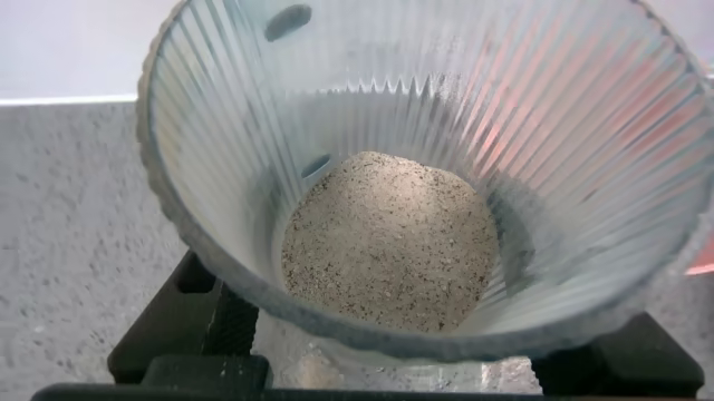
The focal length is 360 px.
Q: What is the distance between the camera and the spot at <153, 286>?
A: I'd estimate 23.6 cm.
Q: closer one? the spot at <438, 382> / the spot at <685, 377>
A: Looks like the spot at <685, 377>.
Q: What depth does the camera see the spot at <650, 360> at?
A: The spot at <650, 360> sits about 6.8 cm away.
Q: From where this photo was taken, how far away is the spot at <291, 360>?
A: It's 21.3 cm away.
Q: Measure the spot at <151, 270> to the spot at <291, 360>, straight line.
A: 11.4 cm
